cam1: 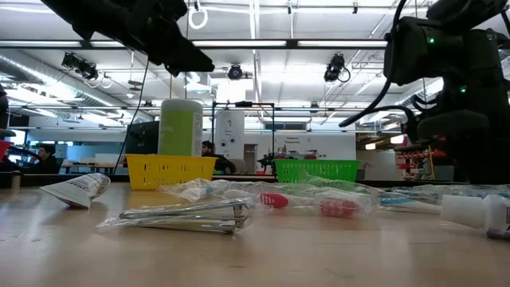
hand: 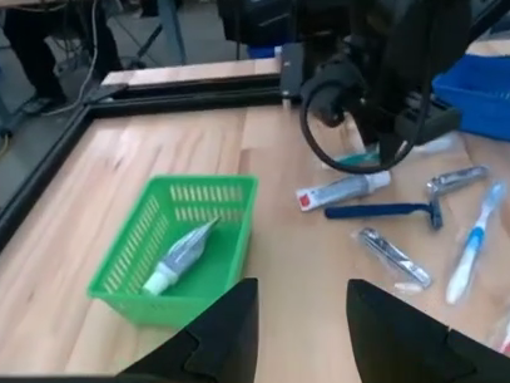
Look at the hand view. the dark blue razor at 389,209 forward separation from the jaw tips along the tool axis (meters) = 0.30
